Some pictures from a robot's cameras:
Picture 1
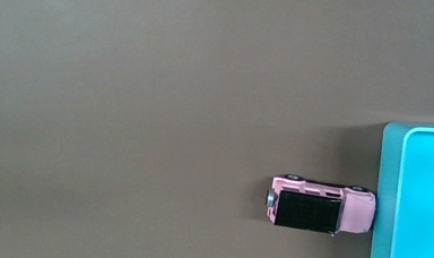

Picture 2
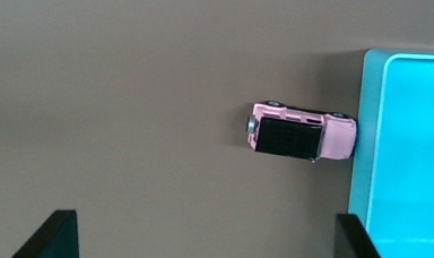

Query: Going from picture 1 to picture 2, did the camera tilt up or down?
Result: Down.
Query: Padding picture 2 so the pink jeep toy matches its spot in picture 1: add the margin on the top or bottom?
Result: Top.
